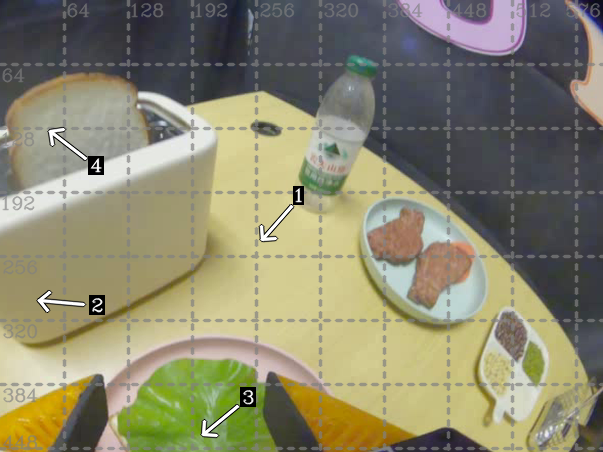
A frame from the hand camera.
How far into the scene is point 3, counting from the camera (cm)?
18.2cm
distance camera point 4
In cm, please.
16.3cm
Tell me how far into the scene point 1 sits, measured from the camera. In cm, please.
39.2cm
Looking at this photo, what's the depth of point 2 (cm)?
17.8cm
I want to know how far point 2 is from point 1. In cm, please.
25.7cm
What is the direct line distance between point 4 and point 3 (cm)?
25.9cm
